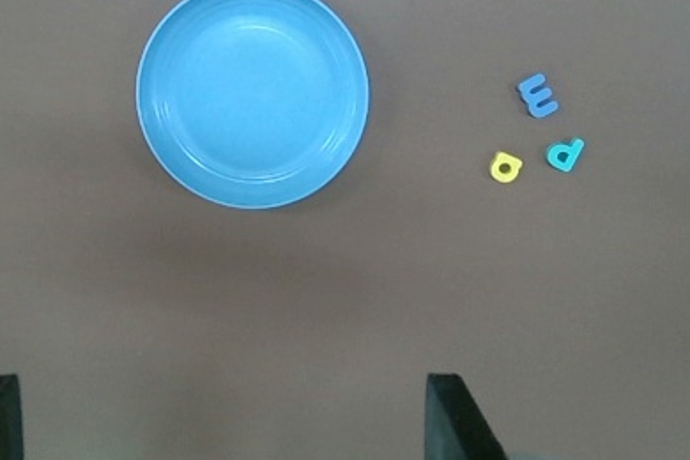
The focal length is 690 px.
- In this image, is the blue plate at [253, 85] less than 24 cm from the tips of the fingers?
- no
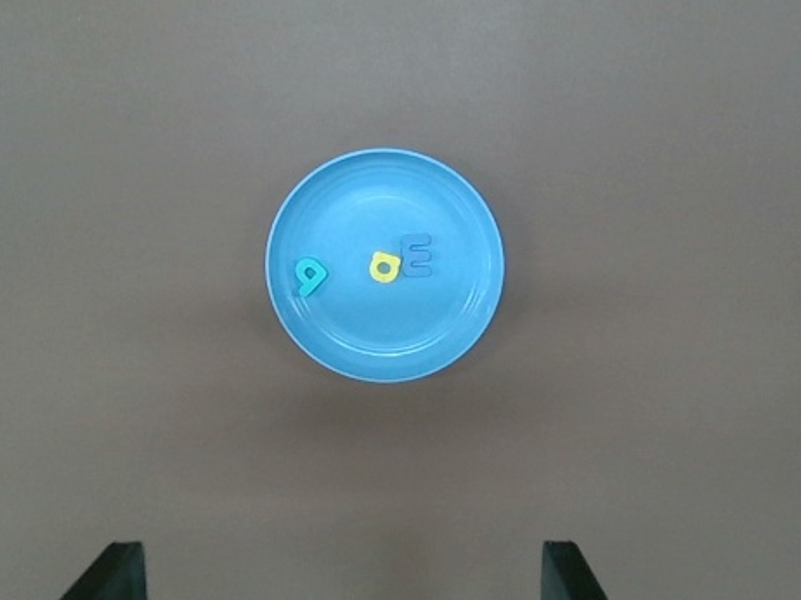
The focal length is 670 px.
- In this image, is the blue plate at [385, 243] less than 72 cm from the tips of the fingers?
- yes
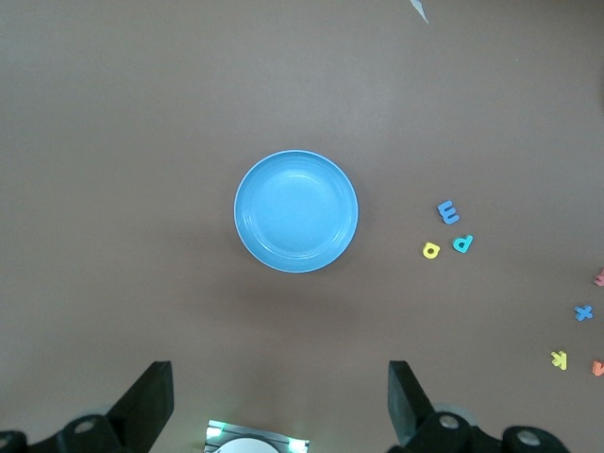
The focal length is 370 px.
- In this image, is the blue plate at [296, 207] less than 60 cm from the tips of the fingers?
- yes
